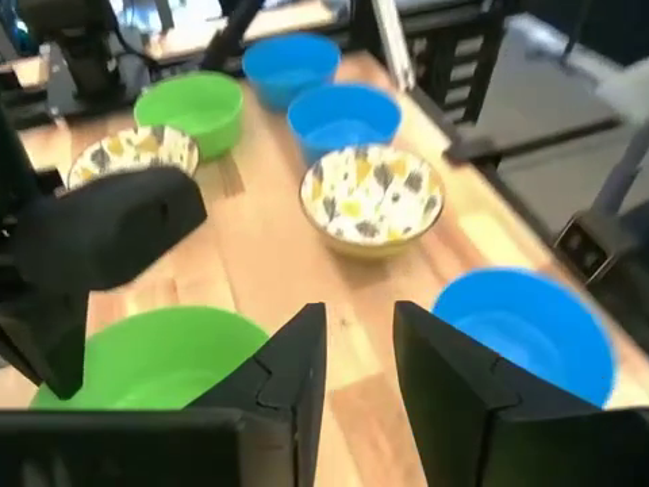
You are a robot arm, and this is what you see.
the blue mini bowl located at <507, 306> from gripper fingertips: 28.0 centimeters
